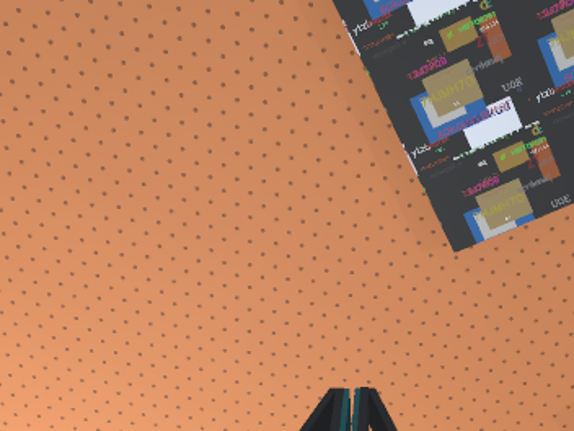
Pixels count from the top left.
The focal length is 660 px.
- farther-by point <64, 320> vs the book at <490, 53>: 12.8 cm.
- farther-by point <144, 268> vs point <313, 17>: 7.9 cm.
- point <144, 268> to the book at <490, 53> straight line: 26.0 cm.
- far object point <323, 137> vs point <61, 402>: Point <61, 402>.
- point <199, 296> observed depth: 45.3 cm.
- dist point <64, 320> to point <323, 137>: 22.1 cm.
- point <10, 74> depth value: 41.6 cm.
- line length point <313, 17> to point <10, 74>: 18.4 cm.
